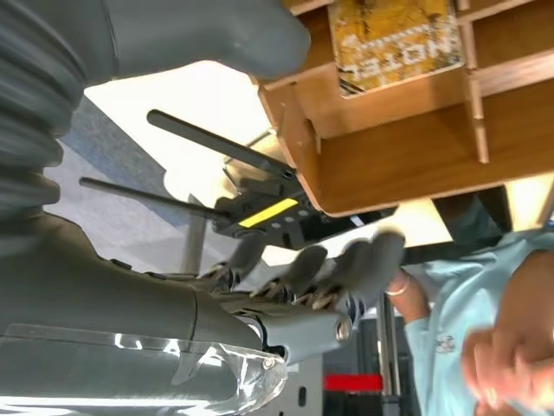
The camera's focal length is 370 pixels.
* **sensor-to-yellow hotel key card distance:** 16.2 cm.
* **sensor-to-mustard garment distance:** Not in the image.
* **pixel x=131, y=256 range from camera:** 235.5 cm.
